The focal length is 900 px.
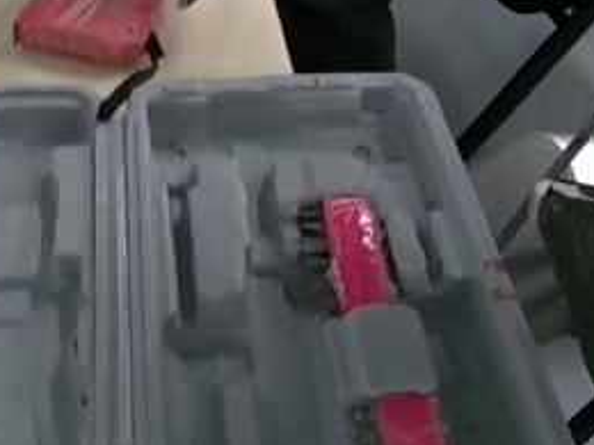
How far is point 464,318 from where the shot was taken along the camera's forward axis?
29.5 cm

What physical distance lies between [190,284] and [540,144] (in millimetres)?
228

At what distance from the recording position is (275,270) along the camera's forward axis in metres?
0.297

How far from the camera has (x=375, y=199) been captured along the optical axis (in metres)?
0.321

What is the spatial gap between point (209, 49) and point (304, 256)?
12.4cm

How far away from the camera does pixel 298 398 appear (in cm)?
27.1

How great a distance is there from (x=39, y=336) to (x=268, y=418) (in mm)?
71

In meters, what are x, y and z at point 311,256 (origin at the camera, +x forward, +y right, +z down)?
(0.301, 0.004, 0.011)

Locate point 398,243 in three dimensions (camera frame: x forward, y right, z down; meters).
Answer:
(0.307, 0.032, 0.006)

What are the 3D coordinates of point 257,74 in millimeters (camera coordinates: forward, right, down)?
(373, -17, -61)

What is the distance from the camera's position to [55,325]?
0.269 m

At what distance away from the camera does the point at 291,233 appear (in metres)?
0.306

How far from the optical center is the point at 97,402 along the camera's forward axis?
24.7cm

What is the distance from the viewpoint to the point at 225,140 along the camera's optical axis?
338mm

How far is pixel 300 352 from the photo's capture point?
28.0 cm

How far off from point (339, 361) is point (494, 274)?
60 millimetres

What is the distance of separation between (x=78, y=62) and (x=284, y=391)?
17.5cm
